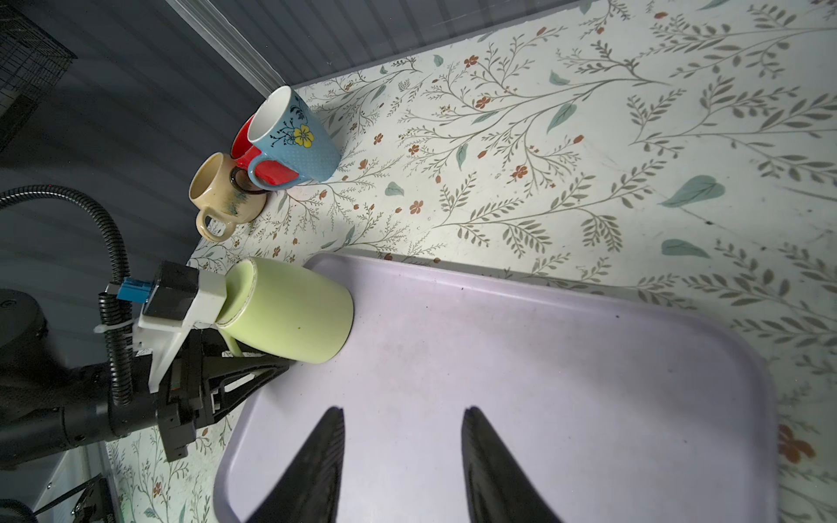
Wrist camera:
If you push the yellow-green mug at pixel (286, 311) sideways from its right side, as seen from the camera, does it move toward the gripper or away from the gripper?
away from the gripper
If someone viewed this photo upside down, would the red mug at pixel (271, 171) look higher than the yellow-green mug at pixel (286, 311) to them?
no
